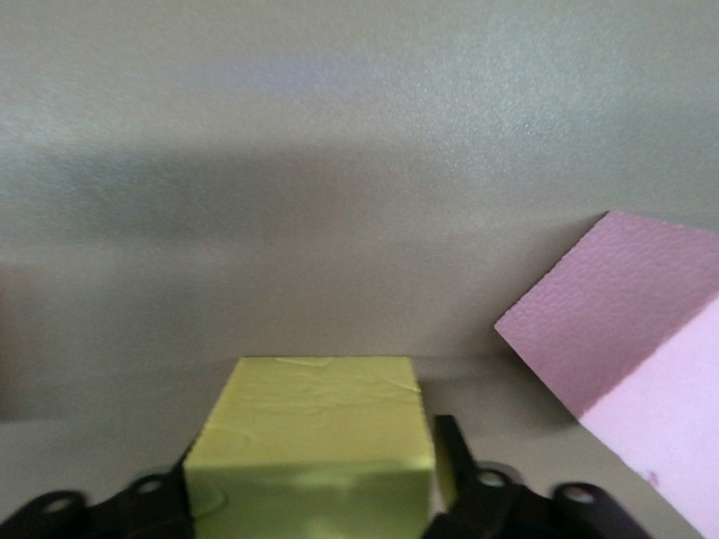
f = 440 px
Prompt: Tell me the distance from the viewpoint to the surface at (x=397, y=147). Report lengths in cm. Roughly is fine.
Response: It's about 14 cm away.

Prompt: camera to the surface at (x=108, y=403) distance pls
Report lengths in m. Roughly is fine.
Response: Around 0.17 m.

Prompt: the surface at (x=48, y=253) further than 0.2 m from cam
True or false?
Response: false

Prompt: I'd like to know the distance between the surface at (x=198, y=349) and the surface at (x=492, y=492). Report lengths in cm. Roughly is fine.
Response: About 11 cm apart.

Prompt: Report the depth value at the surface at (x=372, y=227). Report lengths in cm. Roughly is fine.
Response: Its depth is about 15 cm.

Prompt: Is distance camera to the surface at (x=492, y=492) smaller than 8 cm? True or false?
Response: false

